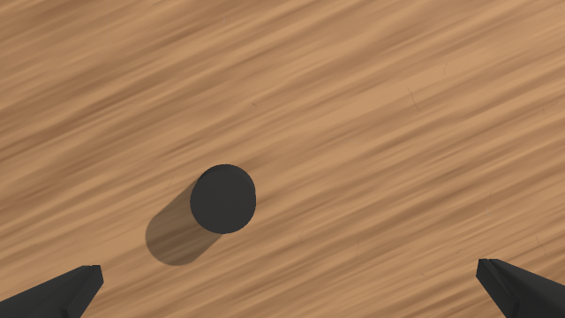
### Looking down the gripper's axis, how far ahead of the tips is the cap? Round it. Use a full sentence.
Projected onto the approach axis, the distance from the fingertips to the cap comes to 2 in.

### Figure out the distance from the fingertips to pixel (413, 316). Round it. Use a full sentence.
Measured from the fingertips, pixel (413, 316) is 5 in away.

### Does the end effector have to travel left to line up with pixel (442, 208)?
no

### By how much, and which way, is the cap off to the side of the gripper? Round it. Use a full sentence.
Lining my fingers up with the cap takes a sideways move of 1 in left.

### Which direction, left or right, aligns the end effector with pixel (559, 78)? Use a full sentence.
The lateral correction needed for pixel (559, 78) is to the right.

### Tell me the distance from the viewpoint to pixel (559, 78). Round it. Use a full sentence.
From the viewpoint of this photo, pixel (559, 78) is 7 in away.

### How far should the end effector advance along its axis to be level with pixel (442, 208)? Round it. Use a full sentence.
Counting only the direction the gripper points, pixel (442, 208) is ahead of the jaw tips by 3 in.

